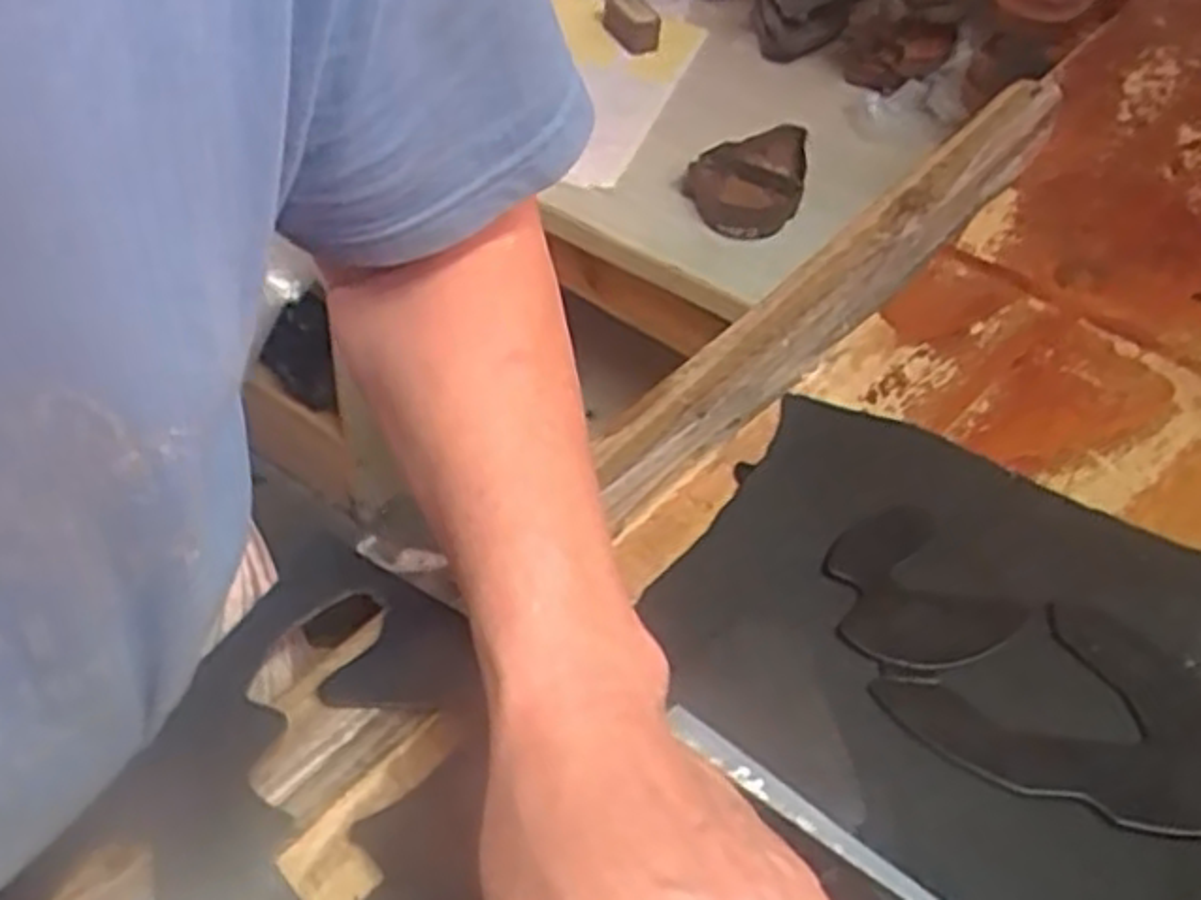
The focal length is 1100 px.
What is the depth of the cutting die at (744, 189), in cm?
101.9
